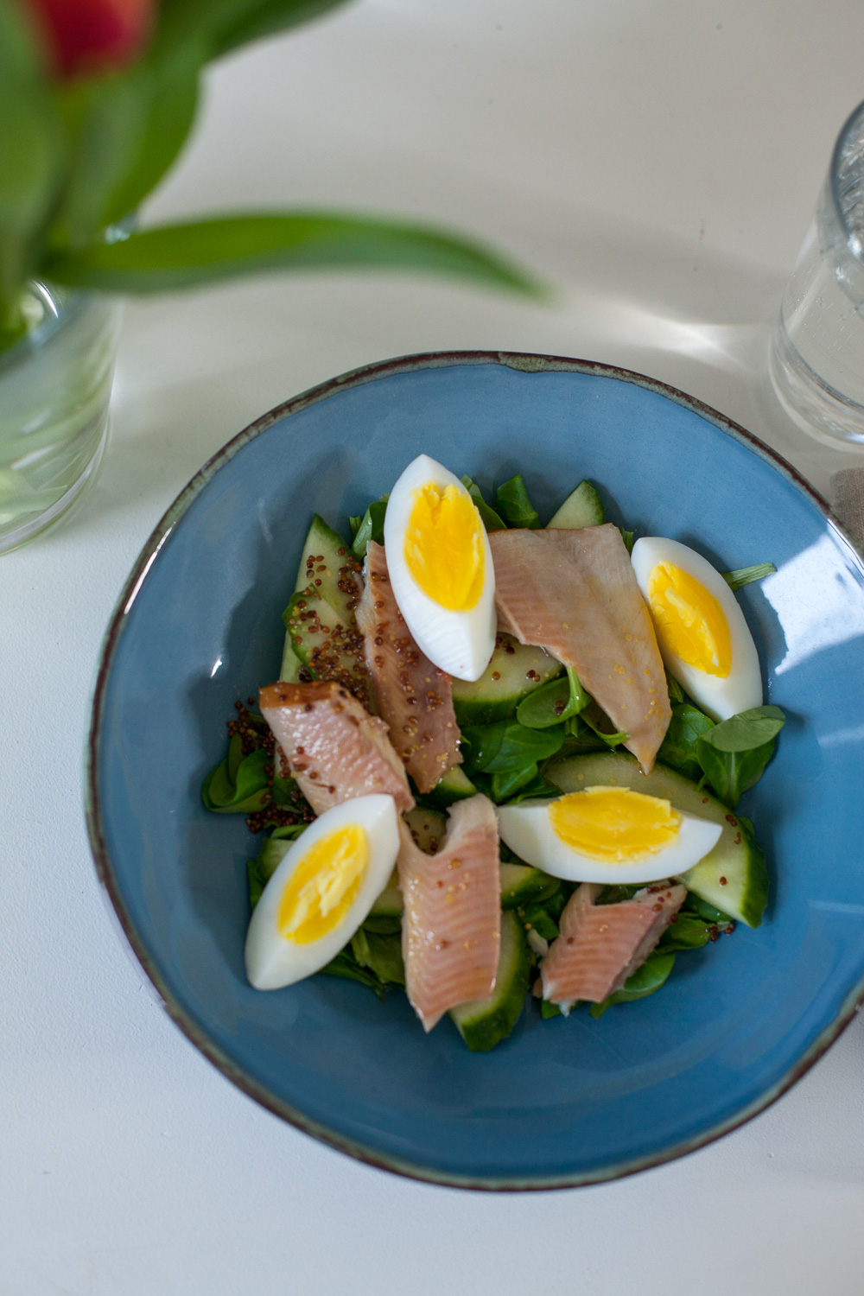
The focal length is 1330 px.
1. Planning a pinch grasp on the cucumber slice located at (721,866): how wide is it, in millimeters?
For the cucumber slice located at (721,866), the width is 24 millimeters.
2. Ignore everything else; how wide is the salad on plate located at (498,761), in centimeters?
The salad on plate located at (498,761) is approximately 14.6 centimeters in width.
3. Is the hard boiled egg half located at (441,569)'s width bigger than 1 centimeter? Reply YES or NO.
YES
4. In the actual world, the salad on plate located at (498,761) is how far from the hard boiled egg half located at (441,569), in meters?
A straight line from the salad on plate located at (498,761) to the hard boiled egg half located at (441,569) would be 0.054 meters long.
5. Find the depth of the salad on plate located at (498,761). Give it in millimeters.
From the viewpoint of this photo, the salad on plate located at (498,761) is 359 millimeters away.
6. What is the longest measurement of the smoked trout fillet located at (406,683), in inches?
End to end, the smoked trout fillet located at (406,683) spans about 2.6 inches.
